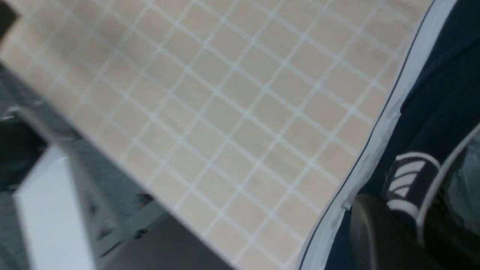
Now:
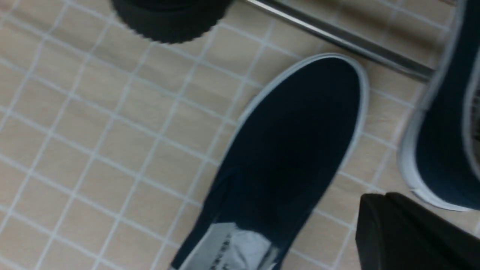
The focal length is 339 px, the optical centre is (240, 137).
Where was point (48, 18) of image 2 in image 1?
out of view
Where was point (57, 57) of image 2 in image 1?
out of view
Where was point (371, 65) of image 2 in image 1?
out of view
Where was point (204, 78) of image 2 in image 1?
out of view
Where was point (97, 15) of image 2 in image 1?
out of view
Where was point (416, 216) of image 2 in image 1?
on the gripper
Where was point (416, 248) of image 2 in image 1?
on the gripper
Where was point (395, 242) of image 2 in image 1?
on the gripper
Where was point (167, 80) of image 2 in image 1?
out of view
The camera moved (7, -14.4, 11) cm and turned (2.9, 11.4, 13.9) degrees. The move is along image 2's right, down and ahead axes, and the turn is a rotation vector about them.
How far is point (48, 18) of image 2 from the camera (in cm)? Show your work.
Match in image 1: out of view, so can't triangulate
Depth by eye ≈ 34.3 cm
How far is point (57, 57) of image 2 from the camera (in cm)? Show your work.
Match in image 1: out of view, so can't triangulate
Depth by eye ≈ 33.7 cm
